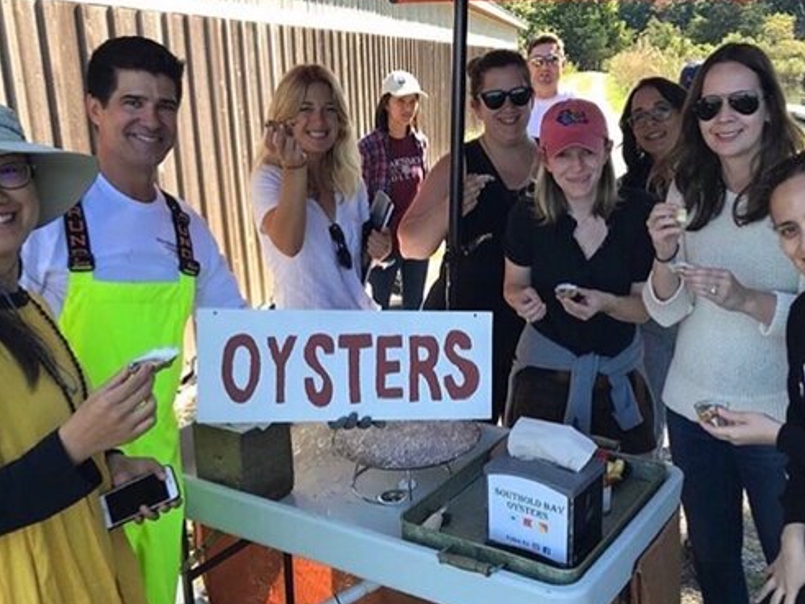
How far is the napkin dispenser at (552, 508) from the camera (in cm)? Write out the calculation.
Edge pixels: (486, 506), (603, 506)
Real span ≈ 23.0 cm
Span in pixels = 603 − 486 = 117 px
Focal length ≈ 810 px
Distance from the camera = focal length × real span / span in pixels = 810 × 23.0 / 117 = 159.2 cm
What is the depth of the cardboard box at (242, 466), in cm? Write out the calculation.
Edge pixels: (194, 461), (293, 461)
Real span ≈ 23.9 cm
Span in pixels = 293 − 194 = 99 px
Distance from the camera = focal length × real span / span in pixels = 810 × 23.9 / 99 = 195.5 cm
